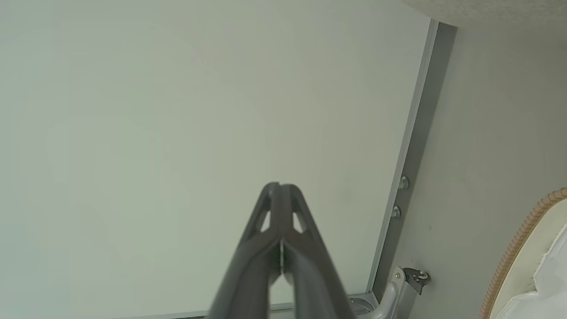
Prompt: Find the basket and give the pixel.
Response: column 523, row 244

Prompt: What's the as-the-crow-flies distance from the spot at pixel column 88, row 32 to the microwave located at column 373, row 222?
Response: no microwave in view

Prompt: What distance is the spot at pixel column 20, row 224 from the camera at?
Response: 72.0 centimeters

Prompt: How far from the spot at pixel column 185, row 98 is the spot at pixel column 337, row 210?
Response: 47.7 centimeters

